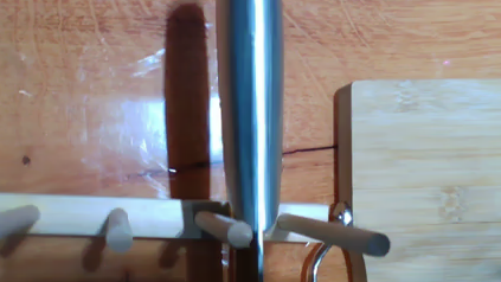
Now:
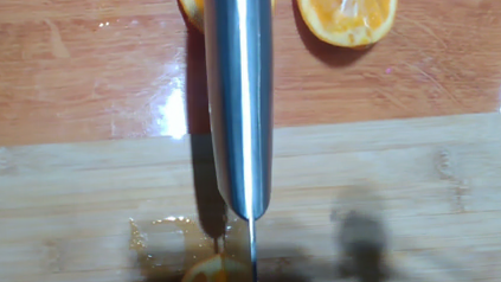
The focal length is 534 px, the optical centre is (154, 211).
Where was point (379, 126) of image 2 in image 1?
out of view
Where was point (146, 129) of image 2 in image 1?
out of view
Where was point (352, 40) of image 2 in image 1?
out of view
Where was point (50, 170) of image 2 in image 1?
[453, 107]
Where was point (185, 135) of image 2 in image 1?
out of view
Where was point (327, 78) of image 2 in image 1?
out of view
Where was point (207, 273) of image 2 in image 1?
out of view
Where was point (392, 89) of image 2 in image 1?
out of view
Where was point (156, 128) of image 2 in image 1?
out of view
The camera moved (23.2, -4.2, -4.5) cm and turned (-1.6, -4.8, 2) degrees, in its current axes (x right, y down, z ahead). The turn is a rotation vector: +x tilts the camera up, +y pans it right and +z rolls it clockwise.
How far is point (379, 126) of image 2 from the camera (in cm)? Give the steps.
In image 1: out of view, so can't triangulate
Depth ≈ 29.9 cm
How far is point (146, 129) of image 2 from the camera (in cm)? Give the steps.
In image 1: out of view, so can't triangulate
Depth ≈ 31.7 cm
